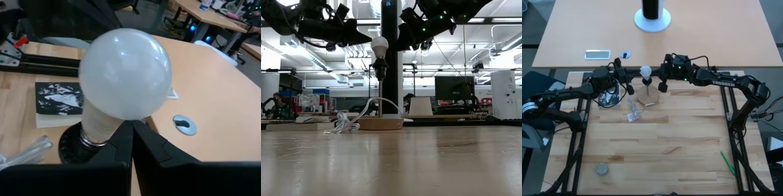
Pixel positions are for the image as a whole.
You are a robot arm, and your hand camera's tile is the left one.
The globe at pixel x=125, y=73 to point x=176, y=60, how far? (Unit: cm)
Looks like 81.9 cm.
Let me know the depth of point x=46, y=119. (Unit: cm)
Looks like 37.6 cm.
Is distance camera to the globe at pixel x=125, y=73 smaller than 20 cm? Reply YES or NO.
YES
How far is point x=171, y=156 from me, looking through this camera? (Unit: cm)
Looks like 6.4 cm.
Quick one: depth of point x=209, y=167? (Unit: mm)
The depth is 37 mm.
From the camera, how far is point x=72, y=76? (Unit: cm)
About 52.6 cm from the camera.
